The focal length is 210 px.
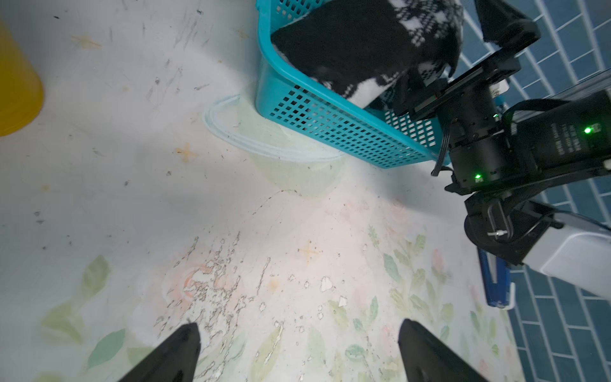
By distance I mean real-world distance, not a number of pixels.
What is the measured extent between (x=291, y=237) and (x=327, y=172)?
0.123 m

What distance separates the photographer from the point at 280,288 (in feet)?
0.841

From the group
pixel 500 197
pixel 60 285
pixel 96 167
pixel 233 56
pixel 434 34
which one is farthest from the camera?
pixel 233 56

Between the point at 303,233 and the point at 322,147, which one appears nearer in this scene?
the point at 303,233

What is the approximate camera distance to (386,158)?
38.2cm

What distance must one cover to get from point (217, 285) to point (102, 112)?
0.195 meters

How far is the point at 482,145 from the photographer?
23.6 centimetres

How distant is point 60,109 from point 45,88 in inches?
0.82

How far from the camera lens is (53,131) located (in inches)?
7.36

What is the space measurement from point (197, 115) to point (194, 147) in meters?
0.041

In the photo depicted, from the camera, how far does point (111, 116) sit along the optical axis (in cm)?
21.2

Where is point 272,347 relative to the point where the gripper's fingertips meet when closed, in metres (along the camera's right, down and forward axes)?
(-0.029, 0.097, 0.139)

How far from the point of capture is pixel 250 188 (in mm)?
269

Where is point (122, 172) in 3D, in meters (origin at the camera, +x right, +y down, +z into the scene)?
(-0.169, -0.028, 0.205)

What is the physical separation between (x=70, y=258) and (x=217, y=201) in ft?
0.407

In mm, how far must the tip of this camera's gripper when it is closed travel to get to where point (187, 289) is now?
159

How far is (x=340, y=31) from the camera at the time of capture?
0.258 metres

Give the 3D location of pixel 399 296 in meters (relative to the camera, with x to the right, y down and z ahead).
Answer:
(0.169, 0.146, 0.359)

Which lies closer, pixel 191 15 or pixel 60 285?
pixel 60 285

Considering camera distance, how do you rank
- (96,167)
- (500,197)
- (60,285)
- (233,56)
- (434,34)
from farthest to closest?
(233,56) > (434,34) > (500,197) > (96,167) > (60,285)

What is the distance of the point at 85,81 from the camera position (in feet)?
0.683

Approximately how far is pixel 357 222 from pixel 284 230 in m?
0.136

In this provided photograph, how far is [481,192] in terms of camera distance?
252 millimetres

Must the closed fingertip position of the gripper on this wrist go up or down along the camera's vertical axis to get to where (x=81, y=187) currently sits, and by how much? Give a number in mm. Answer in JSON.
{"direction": "up", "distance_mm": 64}

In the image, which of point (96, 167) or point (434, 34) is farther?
point (434, 34)

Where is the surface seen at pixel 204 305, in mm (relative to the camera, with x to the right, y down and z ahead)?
(-93, 95, 212)

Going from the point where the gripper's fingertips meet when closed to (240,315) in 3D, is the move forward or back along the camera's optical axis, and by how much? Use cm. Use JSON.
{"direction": "forward", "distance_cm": 13.1}
